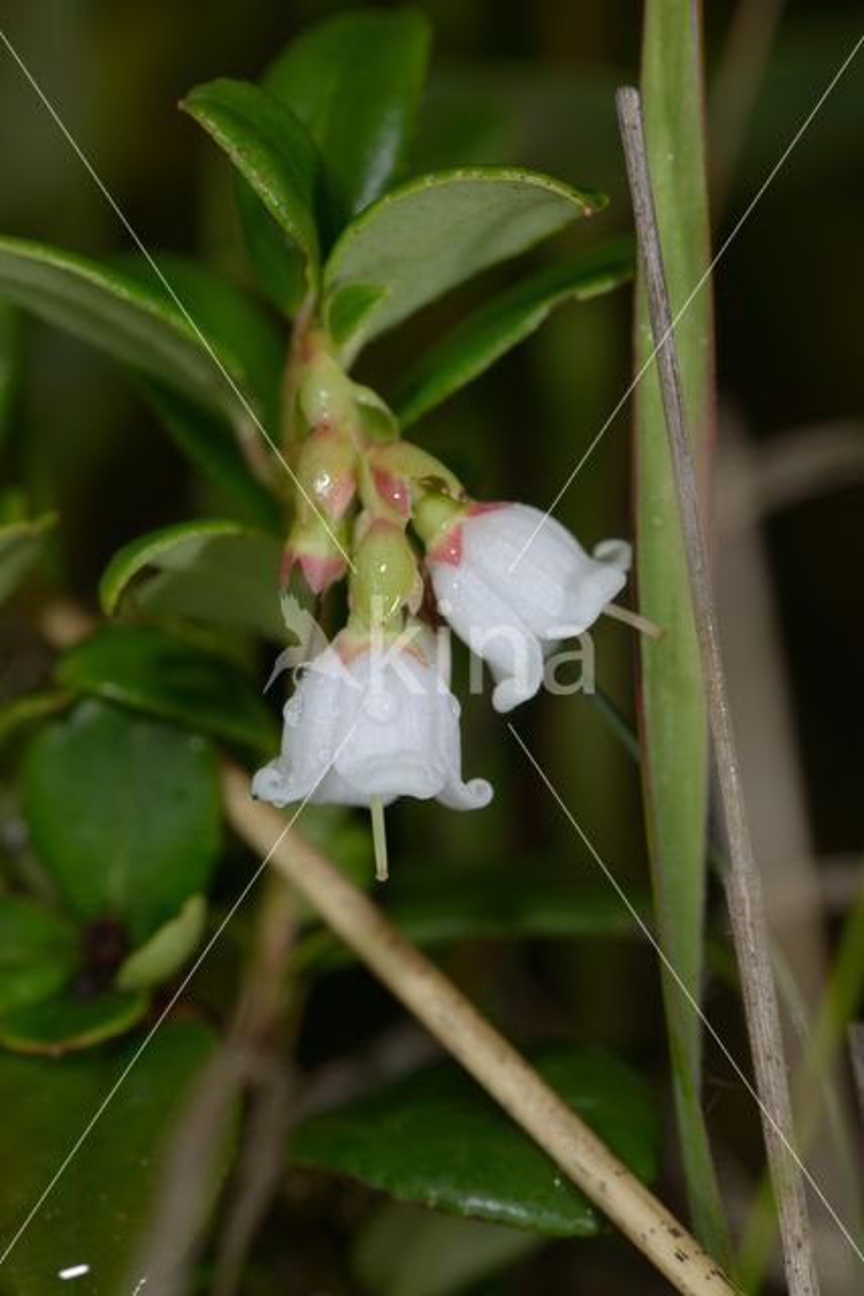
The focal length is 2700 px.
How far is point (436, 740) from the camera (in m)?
0.098
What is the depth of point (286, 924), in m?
0.119
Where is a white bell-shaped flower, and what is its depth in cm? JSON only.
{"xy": [371, 732], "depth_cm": 9.8}
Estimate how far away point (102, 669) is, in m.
0.113
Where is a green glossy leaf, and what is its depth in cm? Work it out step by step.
Pixel: (482, 1143)
Endpoints: (292, 1151), (656, 1135)
Apparent size = √((656 − 292)² + (1151 − 1135)²) = 364 px
True size ≈ 1.5 cm
Depth = focal length × true size ÷ apparent size = 2700 × 1.5 ÷ 364 = 11.1 cm
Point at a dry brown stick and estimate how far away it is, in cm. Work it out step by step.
Pixel: (474, 1043)
Endpoints: (223, 776), (717, 1294)
Apparent size = √((717 − 223)² + (1294 − 776)²) = 716 px
True size ≈ 2.8 cm
Depth = focal length × true size ÷ apparent size = 2700 × 2.8 ÷ 716 = 10.6 cm
